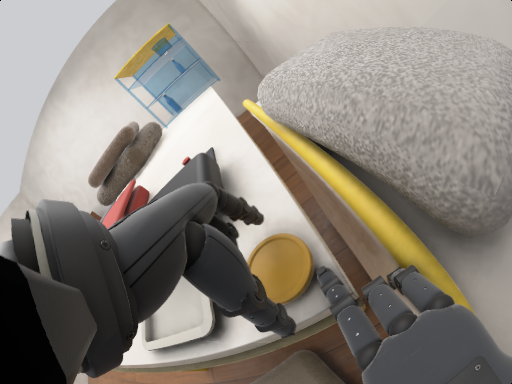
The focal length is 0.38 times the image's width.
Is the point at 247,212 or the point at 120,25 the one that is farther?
the point at 120,25

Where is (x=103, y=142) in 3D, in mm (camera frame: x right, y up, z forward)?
(-2557, 830, 2444)

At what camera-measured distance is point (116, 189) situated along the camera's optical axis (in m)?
1.123

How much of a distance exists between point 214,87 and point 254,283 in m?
3.018

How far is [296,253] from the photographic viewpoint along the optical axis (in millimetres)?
173

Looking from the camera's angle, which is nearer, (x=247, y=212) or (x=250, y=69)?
(x=247, y=212)

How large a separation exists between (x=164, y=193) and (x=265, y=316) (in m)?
0.305

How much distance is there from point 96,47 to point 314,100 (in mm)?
3442

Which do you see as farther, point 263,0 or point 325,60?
point 263,0

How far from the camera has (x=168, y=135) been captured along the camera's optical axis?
119.1 cm

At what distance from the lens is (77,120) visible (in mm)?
2046

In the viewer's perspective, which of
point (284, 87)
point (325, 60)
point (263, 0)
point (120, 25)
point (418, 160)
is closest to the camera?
point (418, 160)

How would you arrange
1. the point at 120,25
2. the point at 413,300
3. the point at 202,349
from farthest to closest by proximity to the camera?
the point at 120,25 → the point at 202,349 → the point at 413,300

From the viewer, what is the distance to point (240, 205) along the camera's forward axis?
0.165 meters

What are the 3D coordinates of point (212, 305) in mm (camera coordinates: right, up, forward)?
(-48, -125, 183)

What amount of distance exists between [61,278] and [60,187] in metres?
4.666

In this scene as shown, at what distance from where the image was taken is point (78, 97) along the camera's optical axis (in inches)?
73.06

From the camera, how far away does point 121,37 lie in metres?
1.633

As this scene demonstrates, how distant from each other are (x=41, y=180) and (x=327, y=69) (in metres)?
5.012

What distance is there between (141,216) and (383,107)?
171mm

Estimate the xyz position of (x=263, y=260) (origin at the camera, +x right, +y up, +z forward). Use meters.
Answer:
(0.008, -0.071, 0.190)

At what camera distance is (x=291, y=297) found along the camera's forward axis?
0.147 metres

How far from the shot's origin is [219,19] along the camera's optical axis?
1.862 meters
